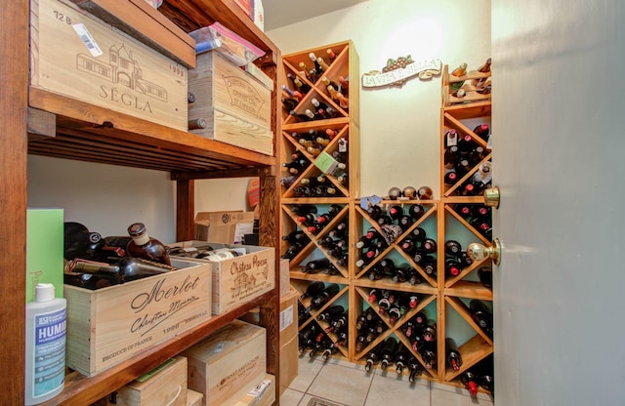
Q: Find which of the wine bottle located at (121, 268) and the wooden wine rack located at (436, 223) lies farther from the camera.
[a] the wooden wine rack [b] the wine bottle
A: a
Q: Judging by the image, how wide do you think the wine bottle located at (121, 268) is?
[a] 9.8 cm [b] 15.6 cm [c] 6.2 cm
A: c
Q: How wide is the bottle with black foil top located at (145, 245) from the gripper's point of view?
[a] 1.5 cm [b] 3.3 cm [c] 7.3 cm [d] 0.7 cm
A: c
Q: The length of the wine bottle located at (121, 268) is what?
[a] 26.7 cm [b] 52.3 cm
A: a
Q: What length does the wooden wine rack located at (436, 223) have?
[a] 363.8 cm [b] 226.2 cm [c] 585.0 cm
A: b
